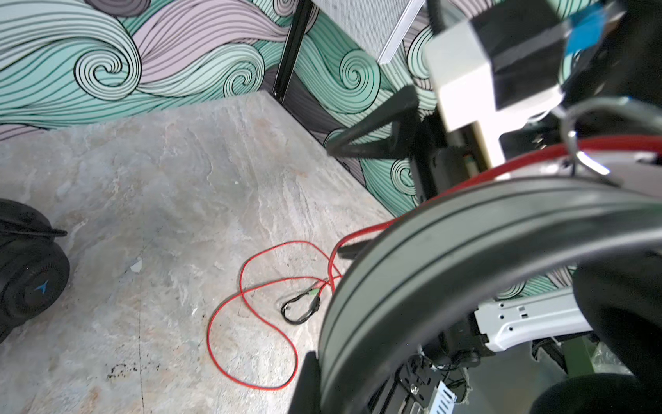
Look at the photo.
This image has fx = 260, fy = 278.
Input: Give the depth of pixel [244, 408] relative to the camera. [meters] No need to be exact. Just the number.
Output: 0.37
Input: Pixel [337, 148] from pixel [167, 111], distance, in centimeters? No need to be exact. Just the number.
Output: 59
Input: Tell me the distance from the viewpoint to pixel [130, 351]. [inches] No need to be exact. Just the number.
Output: 14
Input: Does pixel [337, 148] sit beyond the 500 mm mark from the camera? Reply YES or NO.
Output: NO
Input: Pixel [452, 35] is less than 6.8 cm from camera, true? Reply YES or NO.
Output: NO
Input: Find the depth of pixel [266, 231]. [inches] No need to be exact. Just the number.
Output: 22
